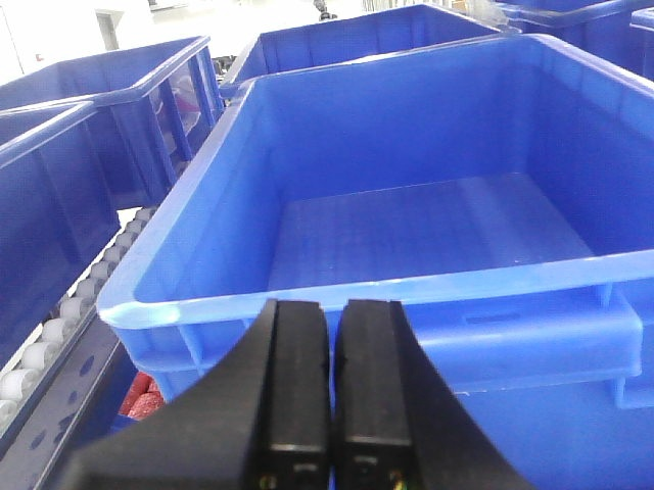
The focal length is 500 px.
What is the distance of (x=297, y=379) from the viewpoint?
9.3 centimetres

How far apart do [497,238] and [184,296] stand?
324 millimetres

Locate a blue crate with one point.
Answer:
(408, 296)

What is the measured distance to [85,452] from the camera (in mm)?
61

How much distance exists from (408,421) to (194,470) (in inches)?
1.38

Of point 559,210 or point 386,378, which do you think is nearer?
point 386,378

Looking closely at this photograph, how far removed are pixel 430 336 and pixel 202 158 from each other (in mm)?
233

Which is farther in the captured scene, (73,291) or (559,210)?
(73,291)

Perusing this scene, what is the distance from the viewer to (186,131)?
2.730 feet

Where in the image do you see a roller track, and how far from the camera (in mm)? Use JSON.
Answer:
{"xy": [60, 326], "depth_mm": 515}

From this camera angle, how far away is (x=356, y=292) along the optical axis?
195 mm

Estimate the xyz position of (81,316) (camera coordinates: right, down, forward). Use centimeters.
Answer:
(-24.4, 9.9, 52.7)

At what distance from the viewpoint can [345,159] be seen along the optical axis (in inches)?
23.96

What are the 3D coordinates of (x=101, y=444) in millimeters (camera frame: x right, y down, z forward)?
(-27, 28, 64)

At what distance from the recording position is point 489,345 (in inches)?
7.38

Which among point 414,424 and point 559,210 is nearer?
point 414,424

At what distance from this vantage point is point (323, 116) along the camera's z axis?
1.917 ft

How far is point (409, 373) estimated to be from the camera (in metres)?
0.092

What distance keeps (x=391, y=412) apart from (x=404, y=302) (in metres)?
0.102
